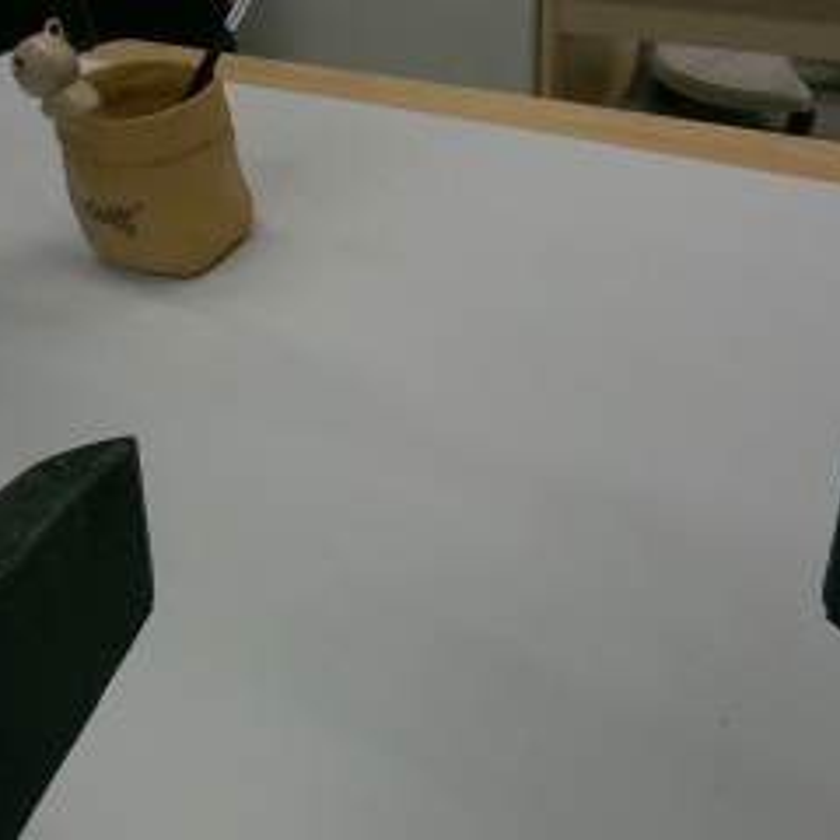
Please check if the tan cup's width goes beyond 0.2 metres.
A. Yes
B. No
B. No
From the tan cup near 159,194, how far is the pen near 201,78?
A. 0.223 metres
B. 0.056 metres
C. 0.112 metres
B. 0.056 metres
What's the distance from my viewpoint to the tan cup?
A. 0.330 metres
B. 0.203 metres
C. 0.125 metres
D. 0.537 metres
A. 0.330 metres
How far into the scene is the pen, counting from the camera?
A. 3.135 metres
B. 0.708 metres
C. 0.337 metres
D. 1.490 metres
C. 0.337 metres
